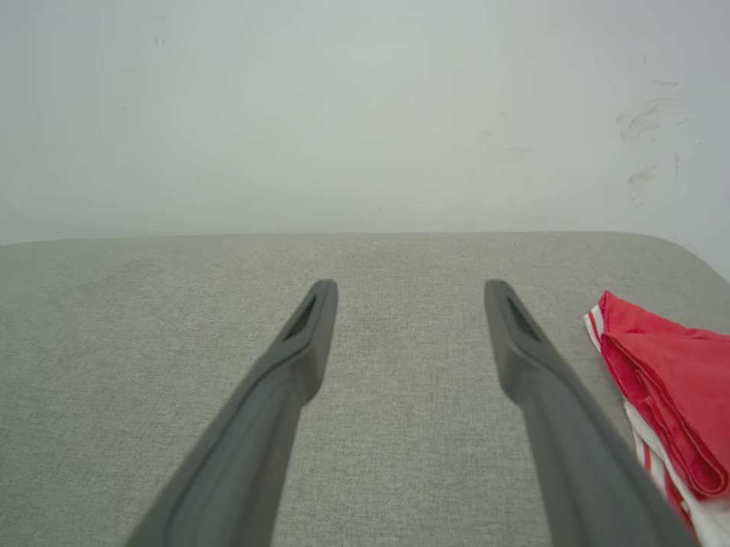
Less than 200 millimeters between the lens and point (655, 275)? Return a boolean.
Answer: false
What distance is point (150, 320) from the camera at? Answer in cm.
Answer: I'd estimate 37.7 centimeters.
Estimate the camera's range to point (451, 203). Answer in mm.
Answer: It's 633 millimeters away.
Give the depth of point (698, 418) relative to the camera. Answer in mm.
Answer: Estimated at 188 millimeters.
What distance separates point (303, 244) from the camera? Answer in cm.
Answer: That's 49.4 centimeters.
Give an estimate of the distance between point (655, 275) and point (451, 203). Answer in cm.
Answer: It comes to 33.8 centimeters.
